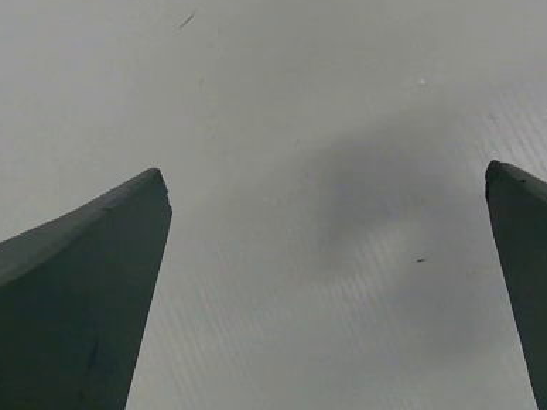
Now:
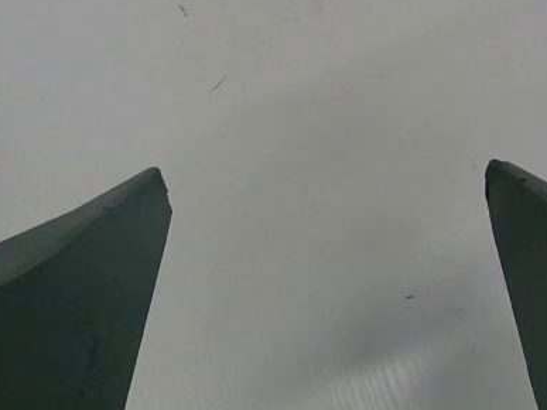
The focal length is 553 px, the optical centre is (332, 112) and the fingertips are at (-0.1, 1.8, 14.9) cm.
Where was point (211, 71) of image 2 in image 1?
[177, 4]
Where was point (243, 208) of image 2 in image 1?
[231, 166]
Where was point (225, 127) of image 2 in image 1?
[201, 73]
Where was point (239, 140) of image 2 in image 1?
[219, 88]
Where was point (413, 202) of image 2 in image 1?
[413, 165]
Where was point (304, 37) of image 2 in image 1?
out of view
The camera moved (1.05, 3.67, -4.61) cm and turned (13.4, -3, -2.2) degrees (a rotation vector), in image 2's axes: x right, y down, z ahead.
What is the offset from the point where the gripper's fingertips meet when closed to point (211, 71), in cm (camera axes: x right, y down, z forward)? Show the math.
Match in image 1: (177, 4)
Lens distortion: small
With the camera's turn undone = (177, 4) rotated by (-13.4, 3, 2.2) degrees = (212, 130)
Disparity in y = 130 − 71 = 59 px
Pixels from centre = 130 − 112 = 18 px
Depth = (focal length × move down − pixels from centre × move ahead) ÷ disparity = (553 × 3.67 − 18 × (-4.61)) ÷ 59 = (2029.51 − (-82.98)) ÷ 59 = 2112.49 ÷ 59 = 35.8 cm
Right of the camera = (x − centre x) × depth ÷ focal length = (211 − 332) × 35.8 ÷ 553 = -7.8 cm
Down from the camera = (y − centre y) × depth ÷ focal length = (71 − 112) × 35.8 ÷ 553 = -2.7 cm
From the fingertips = (right, down, depth) − fingertips = (-7.8, -2.7, 35.8) − (-0.1, 1.8, 14.9) = (-7.7, -4.5, 20.9) cm
Between the fingers? no
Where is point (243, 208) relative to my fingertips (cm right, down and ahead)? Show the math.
Match in image 1: (231, 166)
Lens distortion: small
With the camera's turn undone = (231, 166) rotated by (-13.4, 3, 2.2) degrees = (252, 297)
Disparity in y = 297 − 208 = 89 px
Pixels from centre = 297 − 112 = 185 px
Depth = (focal length × move down − pixels from centre × move ahead) ÷ disparity = (553 × 3.67 − 185 × (-4.61)) ÷ 89 = (2029.51 − (-852.85)) ÷ 89 = 2882.36 ÷ 89 = 32.4 cm
Right of the camera = (x − centre x) × depth ÷ focal length = (243 − 332) × 32.4 ÷ 553 = -5.2 cm
Down from the camera = (y − centre y) × depth ÷ focal length = (208 − 112) × 32.4 ÷ 553 = 5.6 cm
From the fingertips = (right, down, depth) − fingertips = (-5.2, 5.6, 32.4) − (-0.1, 1.8, 14.9) = (-5.1, 3.8, 17.5) cm
Between the fingers? no
